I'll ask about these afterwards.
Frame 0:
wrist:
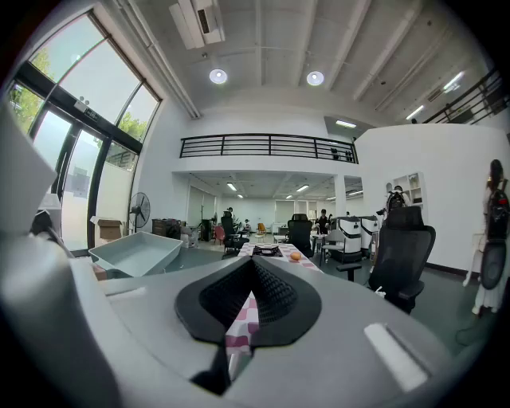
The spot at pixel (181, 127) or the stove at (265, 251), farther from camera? the spot at pixel (181, 127)
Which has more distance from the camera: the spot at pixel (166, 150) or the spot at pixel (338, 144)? the spot at pixel (338, 144)
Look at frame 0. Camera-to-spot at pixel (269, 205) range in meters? roughly 6.38m
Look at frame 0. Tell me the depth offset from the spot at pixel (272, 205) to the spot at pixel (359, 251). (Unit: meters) roughly -4.13m
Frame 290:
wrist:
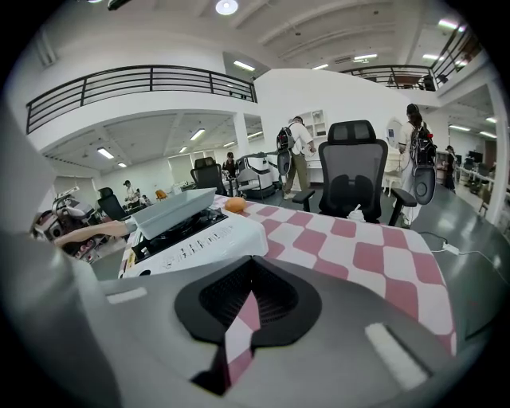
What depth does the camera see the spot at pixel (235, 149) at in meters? roughly 6.02m
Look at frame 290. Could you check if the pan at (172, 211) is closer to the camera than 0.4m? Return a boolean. true
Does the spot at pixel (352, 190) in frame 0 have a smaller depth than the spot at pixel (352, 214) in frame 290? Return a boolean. false
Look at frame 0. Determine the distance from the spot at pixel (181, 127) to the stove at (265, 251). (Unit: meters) roughly 4.94m
